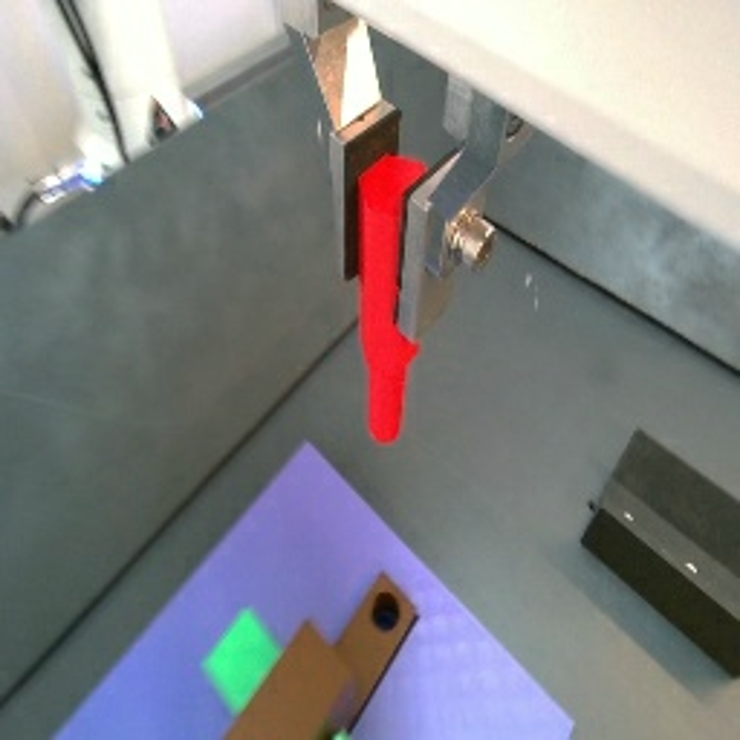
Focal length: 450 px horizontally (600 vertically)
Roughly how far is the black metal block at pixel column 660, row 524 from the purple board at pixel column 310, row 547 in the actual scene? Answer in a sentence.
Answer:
It comes to 290 mm.
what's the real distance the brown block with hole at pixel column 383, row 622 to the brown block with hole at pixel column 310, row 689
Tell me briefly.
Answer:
Around 106 mm, point to point.
